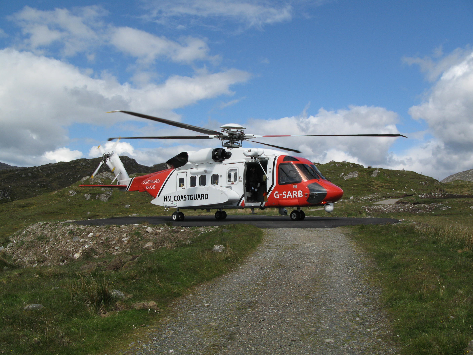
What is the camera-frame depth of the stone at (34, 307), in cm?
601.2
